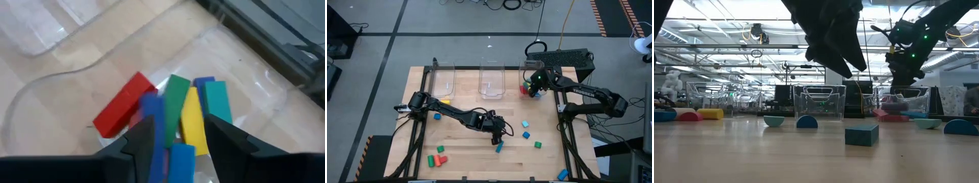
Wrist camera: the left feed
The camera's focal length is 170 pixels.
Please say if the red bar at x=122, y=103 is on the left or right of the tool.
Left, no doubt.

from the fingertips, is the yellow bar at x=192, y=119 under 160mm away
Yes

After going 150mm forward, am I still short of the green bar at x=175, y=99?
No

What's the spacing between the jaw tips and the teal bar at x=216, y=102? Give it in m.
Looks like 0.089m.

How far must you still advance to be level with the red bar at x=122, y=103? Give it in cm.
6.2cm more.

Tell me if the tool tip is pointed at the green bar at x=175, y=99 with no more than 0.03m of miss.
Yes

